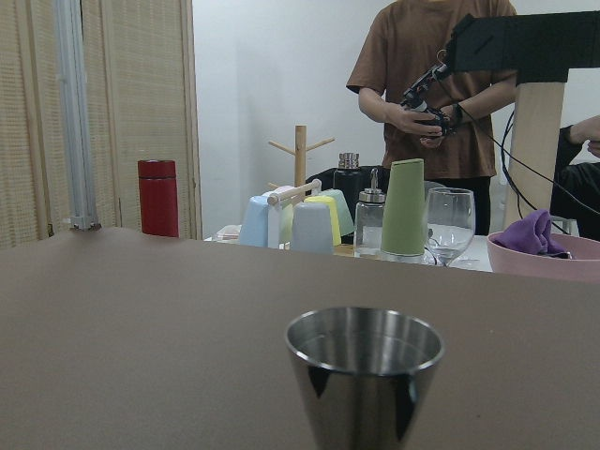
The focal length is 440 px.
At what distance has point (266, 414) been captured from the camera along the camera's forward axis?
0.277 metres

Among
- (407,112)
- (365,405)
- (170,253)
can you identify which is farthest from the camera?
(407,112)

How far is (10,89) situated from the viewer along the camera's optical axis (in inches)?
42.09

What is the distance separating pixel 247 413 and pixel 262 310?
160 mm

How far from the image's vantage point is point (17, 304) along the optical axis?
1.463 feet

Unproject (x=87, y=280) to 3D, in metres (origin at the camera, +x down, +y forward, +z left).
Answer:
(0.063, 0.514, 0.251)

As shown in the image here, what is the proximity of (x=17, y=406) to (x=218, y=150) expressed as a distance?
2489 mm

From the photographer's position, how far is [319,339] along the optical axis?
15.0cm

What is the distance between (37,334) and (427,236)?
1.610 ft

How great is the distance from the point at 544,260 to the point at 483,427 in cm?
46.3

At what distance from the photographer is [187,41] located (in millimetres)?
1771

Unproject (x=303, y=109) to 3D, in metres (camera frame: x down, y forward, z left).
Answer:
(-0.678, 2.500, -0.016)

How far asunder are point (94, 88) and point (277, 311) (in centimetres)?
127.2

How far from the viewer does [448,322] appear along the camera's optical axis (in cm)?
41.0

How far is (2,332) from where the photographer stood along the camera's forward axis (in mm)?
384

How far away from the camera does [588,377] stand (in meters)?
0.320

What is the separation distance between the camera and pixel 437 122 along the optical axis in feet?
4.467

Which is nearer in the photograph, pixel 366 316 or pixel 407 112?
pixel 366 316

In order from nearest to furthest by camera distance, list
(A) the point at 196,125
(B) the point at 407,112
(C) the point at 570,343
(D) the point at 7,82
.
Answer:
(C) the point at 570,343 < (D) the point at 7,82 < (B) the point at 407,112 < (A) the point at 196,125

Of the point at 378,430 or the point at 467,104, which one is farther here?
the point at 467,104

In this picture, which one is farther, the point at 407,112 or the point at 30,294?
the point at 407,112

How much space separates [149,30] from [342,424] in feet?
5.791

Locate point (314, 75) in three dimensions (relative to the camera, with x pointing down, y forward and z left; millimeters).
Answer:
(-852, 2443, -79)
